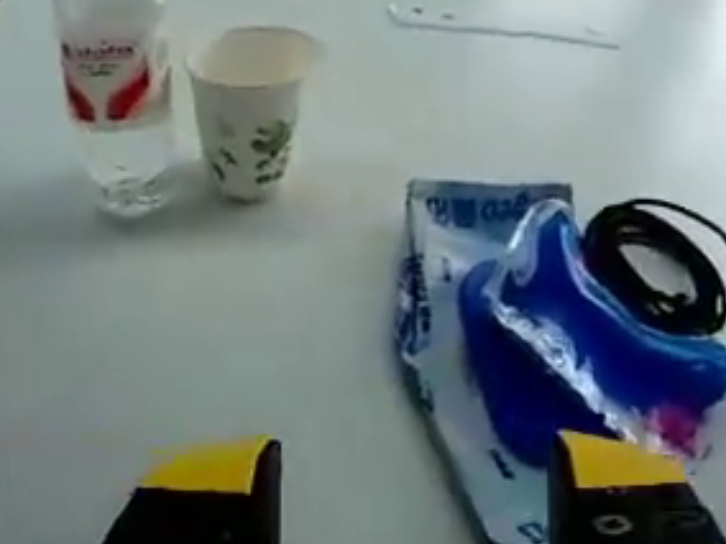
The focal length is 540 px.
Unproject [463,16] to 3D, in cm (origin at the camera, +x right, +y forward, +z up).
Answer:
(10.6, 52.9, 27.5)

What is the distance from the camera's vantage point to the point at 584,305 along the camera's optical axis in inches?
8.92

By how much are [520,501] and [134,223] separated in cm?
23.3

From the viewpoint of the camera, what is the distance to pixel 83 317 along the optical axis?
0.233 meters

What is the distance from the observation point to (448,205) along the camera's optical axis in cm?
28.8

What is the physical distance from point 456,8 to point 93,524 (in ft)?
1.892

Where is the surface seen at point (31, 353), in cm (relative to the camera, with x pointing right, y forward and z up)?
(-15.4, 21.6, -4.2)

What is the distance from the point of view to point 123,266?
0.843 feet

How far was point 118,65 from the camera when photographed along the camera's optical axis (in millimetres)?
206

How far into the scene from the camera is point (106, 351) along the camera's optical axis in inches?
8.87

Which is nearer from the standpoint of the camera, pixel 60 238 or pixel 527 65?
pixel 60 238

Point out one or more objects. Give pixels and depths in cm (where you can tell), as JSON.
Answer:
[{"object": "bottle", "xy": [113, 47], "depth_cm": 20.0}, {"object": "coiled black cable", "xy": [663, 266]}, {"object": "paper cup", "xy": [251, 111], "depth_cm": 24.4}, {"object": "blue packet", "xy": [548, 361], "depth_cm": 21.4}, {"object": "white bench", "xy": [42, 363], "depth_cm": 21.4}]

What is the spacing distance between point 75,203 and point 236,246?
0.104m

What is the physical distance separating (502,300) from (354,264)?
0.084m

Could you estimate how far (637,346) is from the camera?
217 mm

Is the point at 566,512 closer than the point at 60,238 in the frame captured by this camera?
Yes

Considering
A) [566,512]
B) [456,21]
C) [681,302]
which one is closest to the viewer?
[566,512]

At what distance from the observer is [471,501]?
193mm
